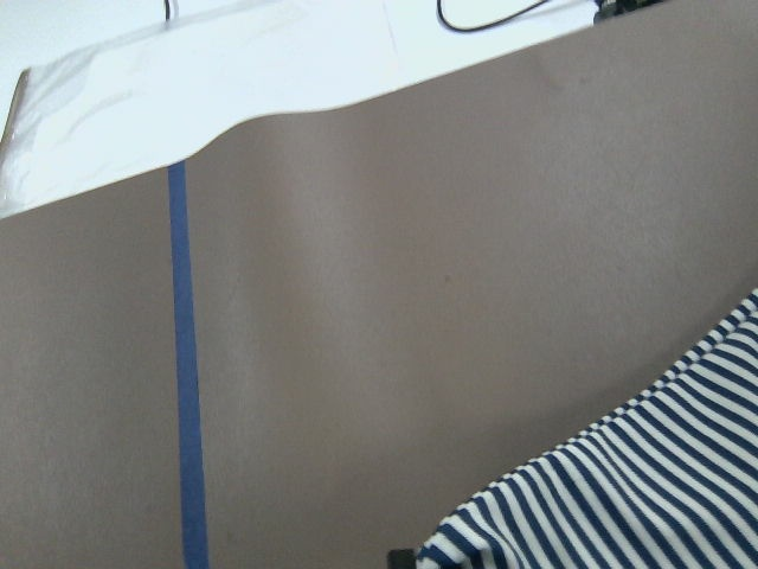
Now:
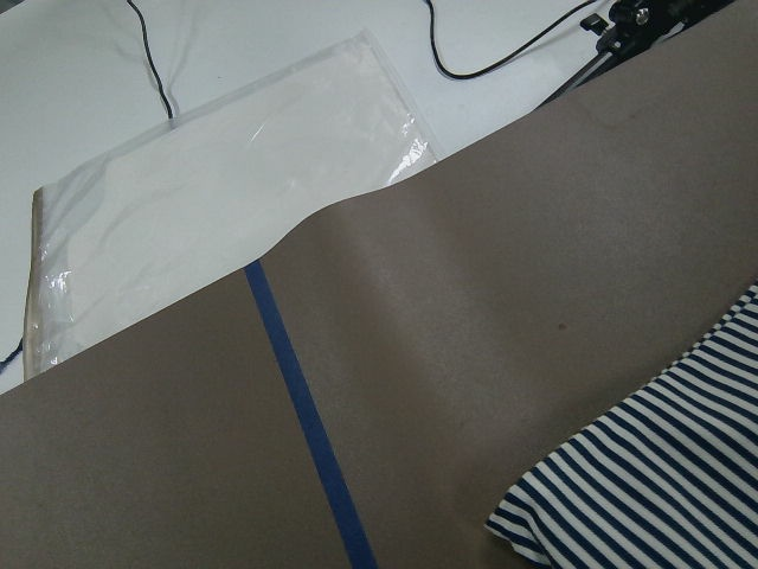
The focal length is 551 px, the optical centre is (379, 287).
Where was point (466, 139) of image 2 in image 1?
hidden
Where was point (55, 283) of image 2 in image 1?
[17, 164]
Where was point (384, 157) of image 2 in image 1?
hidden
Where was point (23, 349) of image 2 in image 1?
out of view
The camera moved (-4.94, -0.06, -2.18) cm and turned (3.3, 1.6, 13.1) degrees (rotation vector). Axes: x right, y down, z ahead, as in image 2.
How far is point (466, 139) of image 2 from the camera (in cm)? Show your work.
Match in image 1: hidden, so can't triangulate
Depth by eye ≈ 44.3 cm
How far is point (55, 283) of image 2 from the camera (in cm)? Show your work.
Match in image 1: (17, 164)
Lens distortion: small
Corrected for the turn = (17, 164) rotated by (-3.3, -1.6, -13.1) degrees = (-18, 282)
Parallax in x = -18 − 55 = -73 px
Pixels from centre = -18 − 379 = -397 px
Depth = (focal length × move right − pixels from centre × move ahead) ÷ parallax = (551 × (-4.94) − (-397) × (-2.18)) ÷ (-73) = (-2721.94 − 865.46) ÷ (-73) = -3587.4 ÷ (-73) = 49.1 cm
